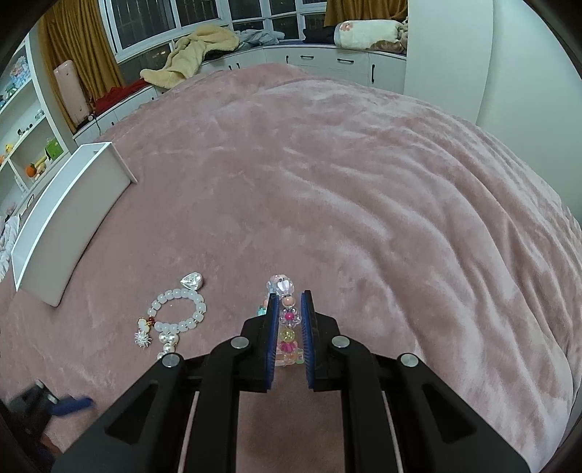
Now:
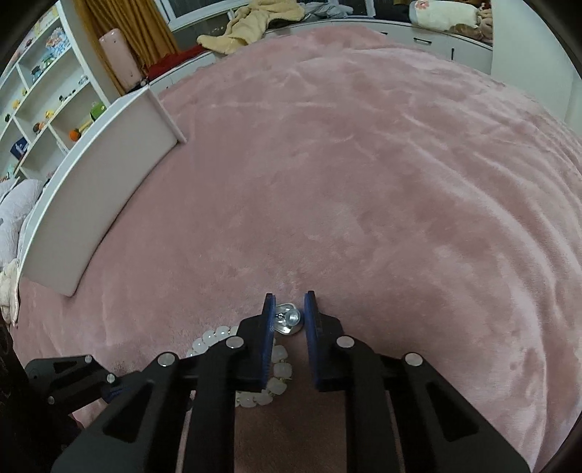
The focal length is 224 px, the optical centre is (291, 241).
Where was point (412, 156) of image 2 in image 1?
[277, 179]
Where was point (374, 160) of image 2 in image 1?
[252, 186]
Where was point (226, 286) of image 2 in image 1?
[168, 269]
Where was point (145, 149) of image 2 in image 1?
[108, 189]
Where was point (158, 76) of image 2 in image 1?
[104, 111]
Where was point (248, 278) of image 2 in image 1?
[180, 262]
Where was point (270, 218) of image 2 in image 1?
[191, 228]
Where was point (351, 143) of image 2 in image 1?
[240, 176]
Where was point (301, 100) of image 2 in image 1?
[214, 146]
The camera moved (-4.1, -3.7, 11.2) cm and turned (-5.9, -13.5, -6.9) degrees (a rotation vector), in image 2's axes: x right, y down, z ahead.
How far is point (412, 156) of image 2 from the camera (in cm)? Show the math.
Same point in image 1: (277, 179)
Lens distortion: too large to triangulate
Depth by eye ≈ 15.7 cm
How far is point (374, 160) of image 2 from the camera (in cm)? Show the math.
Same point in image 1: (252, 186)
Lens distortion: too large to triangulate
Depth by eye ≈ 16.4 cm
